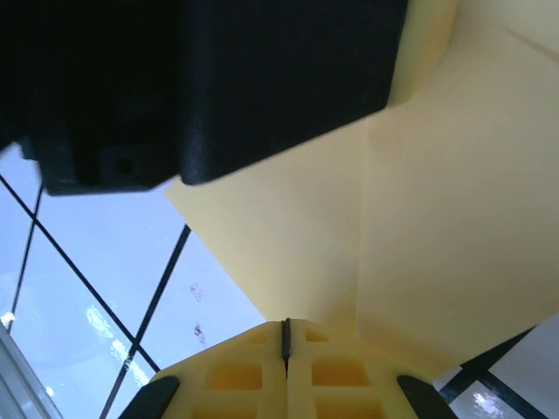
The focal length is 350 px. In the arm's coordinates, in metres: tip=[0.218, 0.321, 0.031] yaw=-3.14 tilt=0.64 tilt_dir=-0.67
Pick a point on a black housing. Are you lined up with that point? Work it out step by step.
Black housing: pixel (201, 78)
Where the gripper would land if lowered straight down: (318, 315)
Error right in the image: about 0.013 m (measured in the arm's xy plane; from this camera angle, the point appears left of the landing spot)
Error up in the image: about 0.056 m
Image right, in the arm's axes = (cos(yaw), sin(yaw)) = (cos(-3.14), sin(-3.14)) = (-1.000, -0.002)
Image up, in the arm's axes = (-sin(yaw), cos(yaw)) = (0.002, -1.000)
Move = error right * image right + error up * image up = 0.013 * (-1.000, -0.002) + 0.056 * (0.002, -1.000) = (-0.013, -0.056) m
New position = tip + move = (0.218, 0.321) + (-0.013, -0.056) = (0.205, 0.265) m
Distance to move = sqrt((-0.013)^2 + (-0.056)^2) = 0.057 m
Lined up (within 0.02 m)? 0.057 >= 0.02, so no
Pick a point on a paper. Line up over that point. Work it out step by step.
Paper: pixel (437, 227)
Where the gripper would land if lowered straight down: (318, 315)
Error right in the image: about 0.035 m
Error up in the image: about 0.030 m
Image right, in the arm's axes = (cos(yaw), sin(yaw)) = (cos(-3.14), sin(-3.14)) = (-1.000, -0.002)
Image up, in the arm's axes = (-sin(yaw), cos(yaw)) = (0.002, -1.000)
Move = error right * image right + error up * image up = 0.035 * (-1.000, -0.002) + 0.030 * (0.002, -1.000) = (-0.035, -0.030) m
New position = tip + move = (0.218, 0.321) + (-0.035, -0.030) = (0.183, 0.291) m
Distance to move = sqrt((-0.035)^2 + (-0.030)^2) = 0.046 m
Lined up before the move (within 0.02 m)? 0.046 >= 0.02, so no
